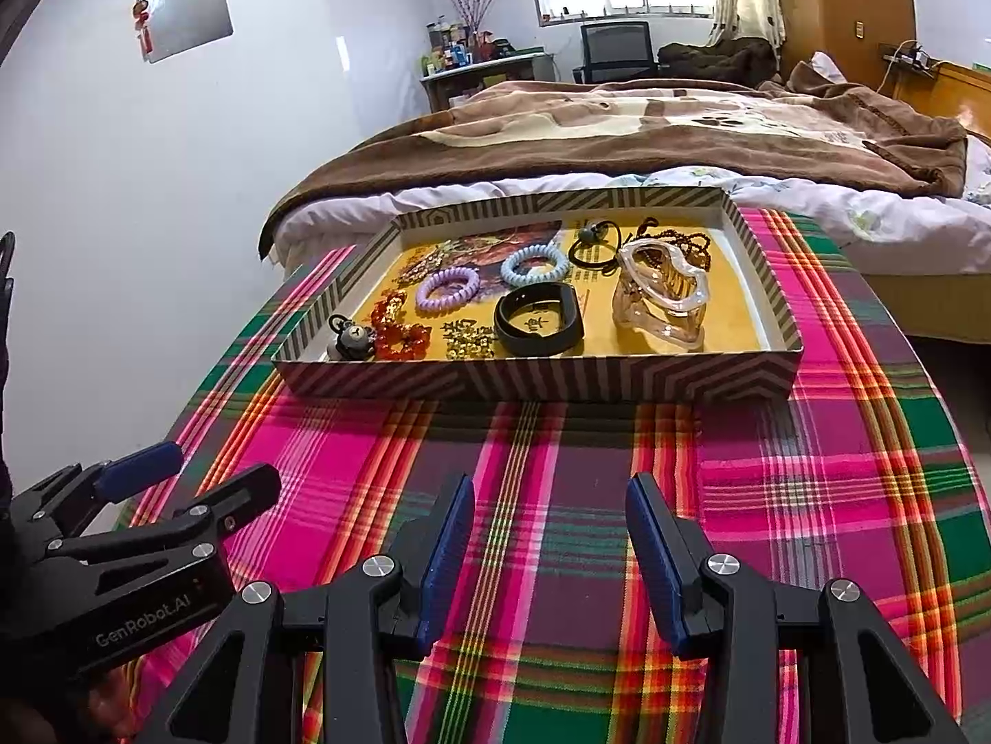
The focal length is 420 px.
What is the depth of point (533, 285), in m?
0.28
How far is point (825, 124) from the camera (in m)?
0.96
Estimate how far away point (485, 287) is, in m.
0.32
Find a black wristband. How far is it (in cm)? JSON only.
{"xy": [521, 343], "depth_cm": 24.3}
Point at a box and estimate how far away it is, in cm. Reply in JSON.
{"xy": [761, 371], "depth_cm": 18.9}
